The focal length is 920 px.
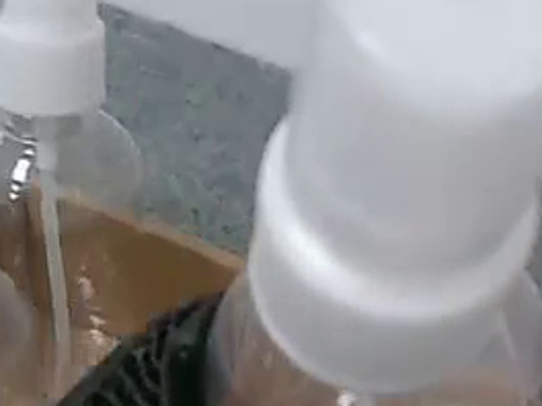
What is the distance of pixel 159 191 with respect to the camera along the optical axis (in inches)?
14.38

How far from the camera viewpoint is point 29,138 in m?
0.222

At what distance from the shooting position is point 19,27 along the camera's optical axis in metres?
0.198

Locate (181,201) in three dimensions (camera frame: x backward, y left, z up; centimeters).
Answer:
(-36.3, 3.4, 0.1)

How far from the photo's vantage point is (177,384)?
0.374ft

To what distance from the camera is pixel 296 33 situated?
430 millimetres

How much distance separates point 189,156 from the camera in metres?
0.381

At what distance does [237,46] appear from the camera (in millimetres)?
443

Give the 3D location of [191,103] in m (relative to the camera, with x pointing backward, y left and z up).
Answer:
(-0.408, 0.034, 0.043)

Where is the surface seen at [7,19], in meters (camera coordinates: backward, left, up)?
(-0.199, 0.054, 0.038)

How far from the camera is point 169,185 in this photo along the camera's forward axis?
14.48 inches

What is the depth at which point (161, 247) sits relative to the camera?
27.0cm
